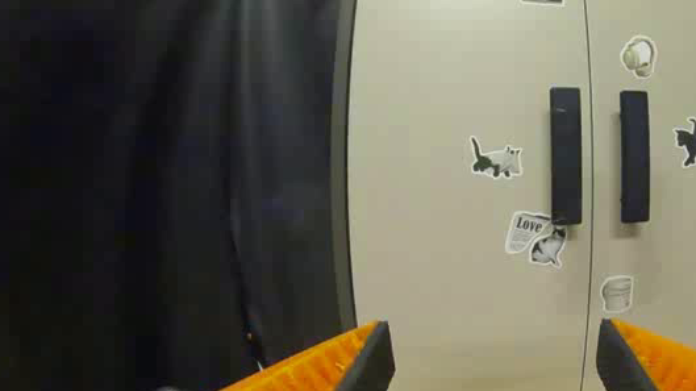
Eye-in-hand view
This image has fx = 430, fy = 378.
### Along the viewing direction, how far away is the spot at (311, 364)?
~12.8 cm

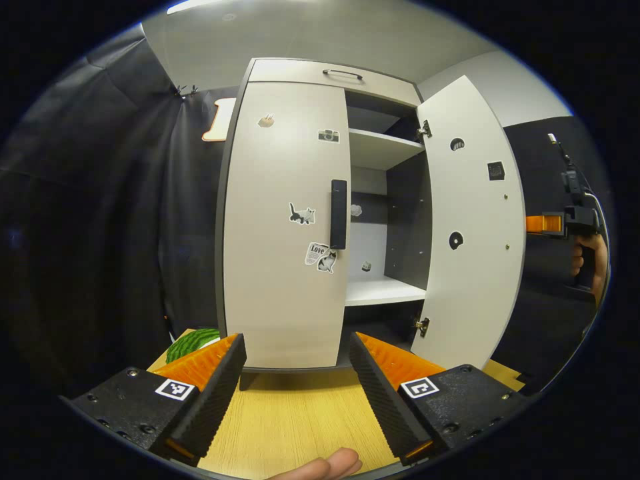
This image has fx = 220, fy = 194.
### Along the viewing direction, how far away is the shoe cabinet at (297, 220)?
~40.7 cm

